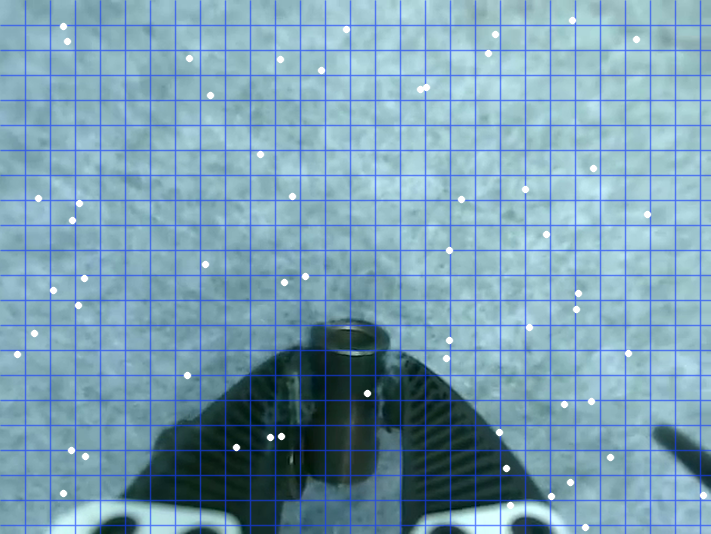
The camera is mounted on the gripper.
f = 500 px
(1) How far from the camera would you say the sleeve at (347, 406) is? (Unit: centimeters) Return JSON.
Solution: {"result_cm": 10.7}
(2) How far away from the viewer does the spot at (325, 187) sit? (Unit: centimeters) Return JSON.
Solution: {"result_cm": 11.0}
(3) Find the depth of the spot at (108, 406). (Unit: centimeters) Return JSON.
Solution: {"result_cm": 13.0}
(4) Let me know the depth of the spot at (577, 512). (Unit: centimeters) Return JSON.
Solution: {"result_cm": 13.0}
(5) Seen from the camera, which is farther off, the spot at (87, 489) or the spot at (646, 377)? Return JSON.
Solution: {"result": "spot at (87, 489)"}
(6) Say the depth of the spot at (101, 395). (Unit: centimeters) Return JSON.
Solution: {"result_cm": 12.9}
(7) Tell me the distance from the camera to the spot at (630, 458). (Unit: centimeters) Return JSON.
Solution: {"result_cm": 12.4}
